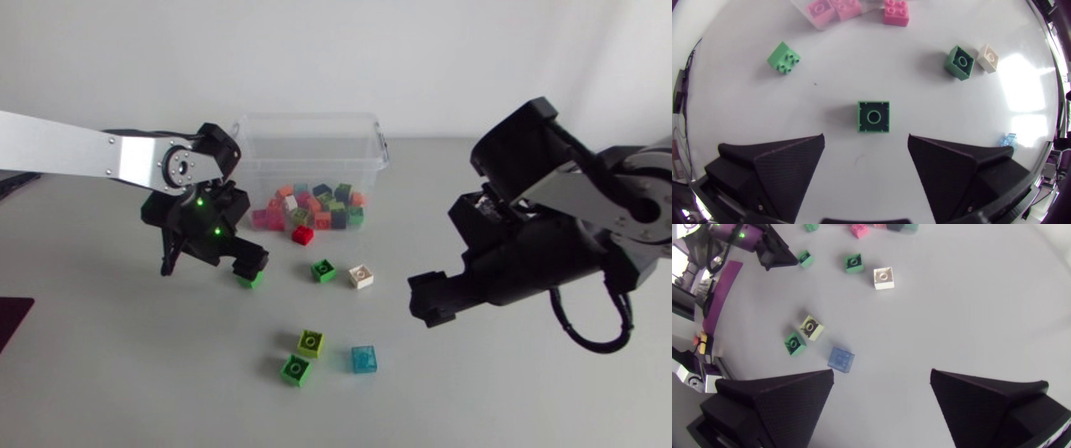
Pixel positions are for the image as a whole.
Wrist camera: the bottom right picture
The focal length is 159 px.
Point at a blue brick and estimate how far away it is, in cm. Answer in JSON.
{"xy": [841, 359], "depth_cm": 23.0}
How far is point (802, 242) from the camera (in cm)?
33.6
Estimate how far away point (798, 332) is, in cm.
27.4
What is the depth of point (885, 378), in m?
0.238
